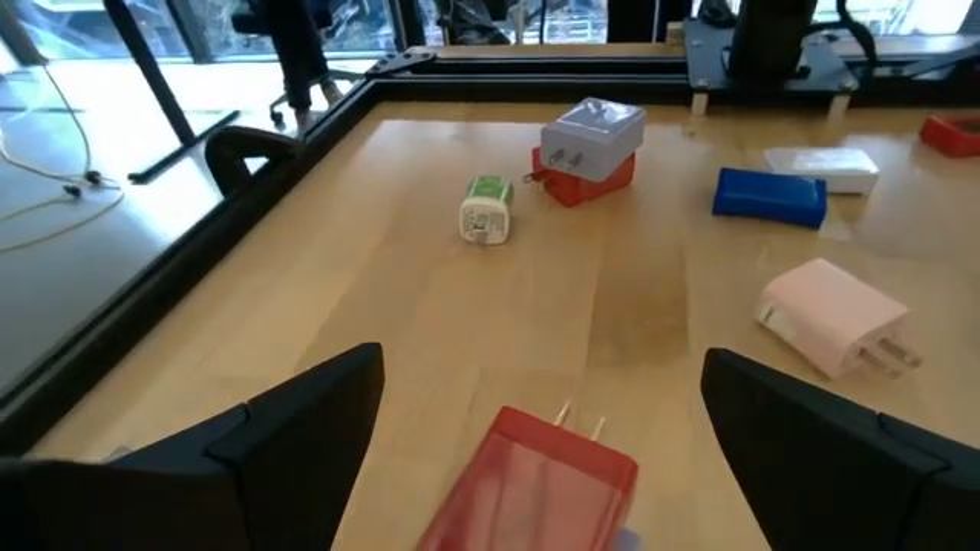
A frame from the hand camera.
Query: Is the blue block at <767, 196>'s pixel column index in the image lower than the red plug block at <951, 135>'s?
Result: yes
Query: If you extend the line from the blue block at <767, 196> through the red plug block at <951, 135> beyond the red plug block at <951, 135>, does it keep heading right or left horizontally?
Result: right
